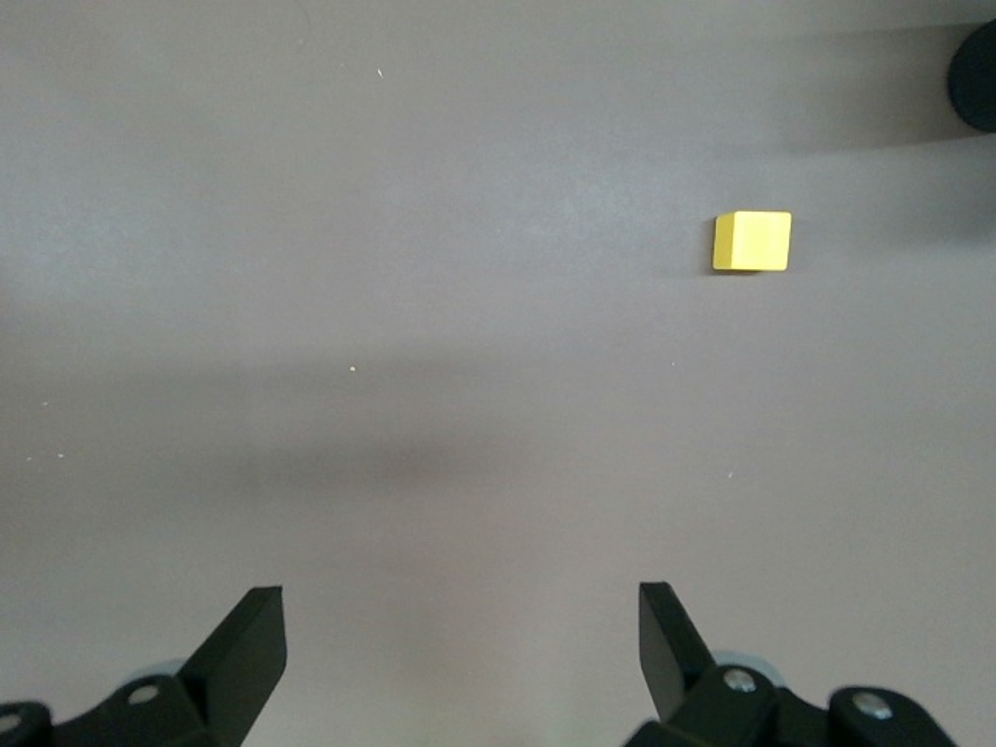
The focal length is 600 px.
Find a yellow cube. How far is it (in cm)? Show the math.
Position in the image: (752, 240)
Opposite edges: (715, 241), (788, 241)
Span in pixels = 788 - 715 = 73 px
Physical span: about 6.2 cm
Depth = focal length * physical span / span in pixels = 600 * 6.2 / 73 = 51.0 cm
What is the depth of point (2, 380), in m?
0.596
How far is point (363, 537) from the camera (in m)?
0.620
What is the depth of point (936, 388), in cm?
58.6
